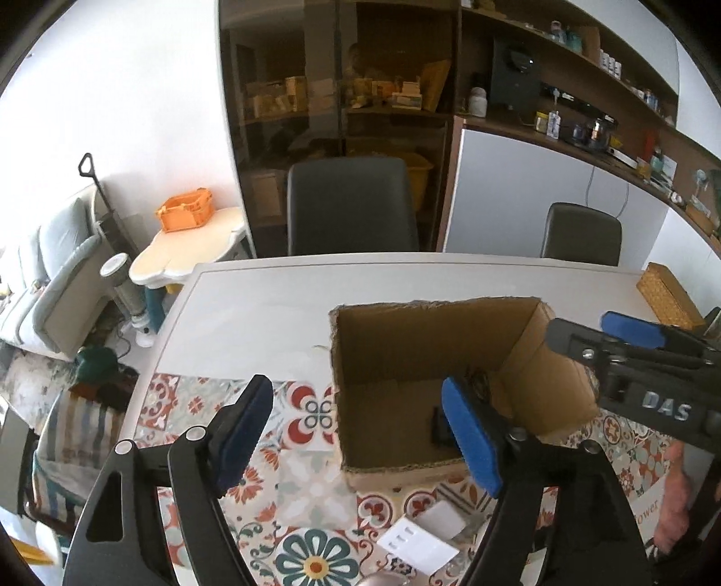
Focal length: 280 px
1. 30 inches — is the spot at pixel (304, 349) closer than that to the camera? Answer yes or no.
Yes.
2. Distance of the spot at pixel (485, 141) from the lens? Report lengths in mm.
768 millimetres.
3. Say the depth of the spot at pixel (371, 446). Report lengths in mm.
299 millimetres.
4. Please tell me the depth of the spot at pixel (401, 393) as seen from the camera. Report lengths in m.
0.347 metres.
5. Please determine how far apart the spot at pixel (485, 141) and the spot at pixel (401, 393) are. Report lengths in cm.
89.7 centimetres.
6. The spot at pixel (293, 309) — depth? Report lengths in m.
0.472 metres.
